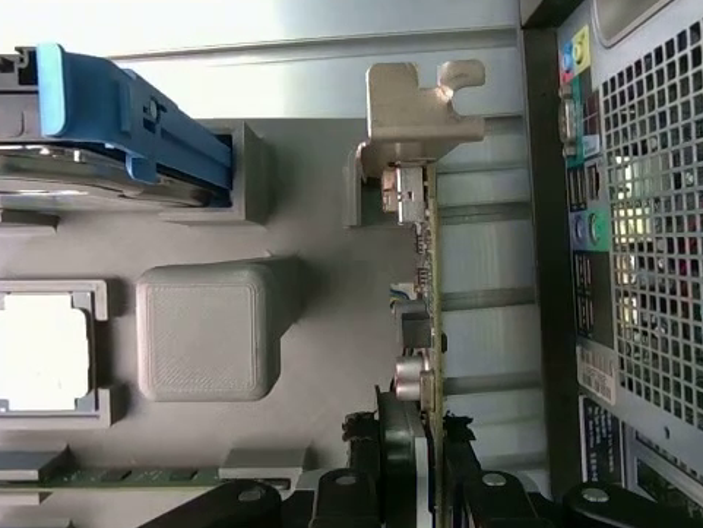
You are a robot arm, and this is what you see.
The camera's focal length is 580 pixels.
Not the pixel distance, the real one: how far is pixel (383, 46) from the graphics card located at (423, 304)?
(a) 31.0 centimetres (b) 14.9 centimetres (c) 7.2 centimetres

(b) 14.9 centimetres

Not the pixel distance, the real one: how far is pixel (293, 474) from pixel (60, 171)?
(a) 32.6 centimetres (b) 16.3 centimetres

(b) 16.3 centimetres

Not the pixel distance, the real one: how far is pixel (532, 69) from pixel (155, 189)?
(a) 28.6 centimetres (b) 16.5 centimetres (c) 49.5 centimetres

(b) 16.5 centimetres

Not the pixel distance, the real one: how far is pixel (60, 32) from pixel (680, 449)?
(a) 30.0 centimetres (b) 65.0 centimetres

(a) 30.0 centimetres

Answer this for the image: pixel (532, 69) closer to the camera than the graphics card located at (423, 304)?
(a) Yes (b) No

(b) No

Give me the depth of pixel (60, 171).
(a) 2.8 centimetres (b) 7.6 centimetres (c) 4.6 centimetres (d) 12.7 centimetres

(d) 12.7 centimetres

